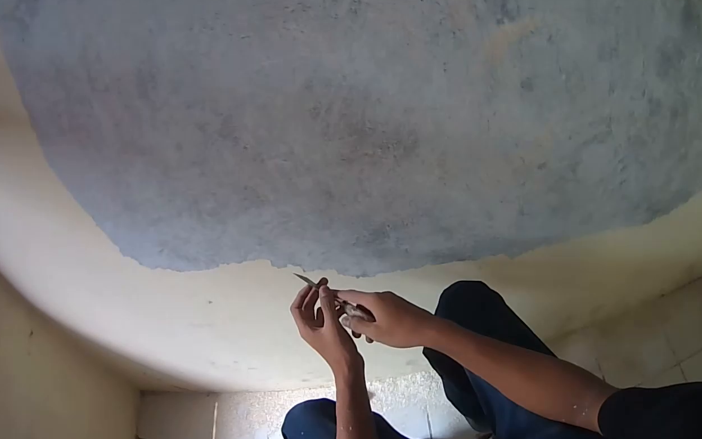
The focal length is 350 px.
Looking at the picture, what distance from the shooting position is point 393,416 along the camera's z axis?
104.7 cm

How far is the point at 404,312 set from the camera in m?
0.454

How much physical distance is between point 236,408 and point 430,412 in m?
0.777

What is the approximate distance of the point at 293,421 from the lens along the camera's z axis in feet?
1.684

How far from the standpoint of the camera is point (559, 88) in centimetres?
40.5

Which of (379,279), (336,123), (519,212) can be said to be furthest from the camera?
(379,279)

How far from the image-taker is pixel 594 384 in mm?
316

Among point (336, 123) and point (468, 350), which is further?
point (336, 123)

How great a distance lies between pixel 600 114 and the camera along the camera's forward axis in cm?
43.0

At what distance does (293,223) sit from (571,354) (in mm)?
1004

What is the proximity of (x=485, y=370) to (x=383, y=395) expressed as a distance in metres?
0.830

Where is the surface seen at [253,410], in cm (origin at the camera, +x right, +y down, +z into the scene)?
(-41.4, 75.6, 120.4)

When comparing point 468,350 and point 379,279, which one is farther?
point 379,279

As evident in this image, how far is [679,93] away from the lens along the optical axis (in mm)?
372

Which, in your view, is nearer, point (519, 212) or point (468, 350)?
point (468, 350)

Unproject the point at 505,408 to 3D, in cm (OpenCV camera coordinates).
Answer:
(21.3, 28.2, 41.6)

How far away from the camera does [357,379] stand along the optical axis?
49.2 centimetres

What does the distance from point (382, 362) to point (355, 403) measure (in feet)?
2.248

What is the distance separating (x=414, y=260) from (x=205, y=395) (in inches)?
49.52

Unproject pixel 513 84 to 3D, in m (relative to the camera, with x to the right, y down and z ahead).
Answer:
(0.216, -0.185, 0.409)

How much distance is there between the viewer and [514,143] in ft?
1.567

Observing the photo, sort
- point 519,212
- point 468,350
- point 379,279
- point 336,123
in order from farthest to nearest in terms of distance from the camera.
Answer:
point 379,279
point 519,212
point 336,123
point 468,350

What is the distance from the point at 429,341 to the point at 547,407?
0.615 ft
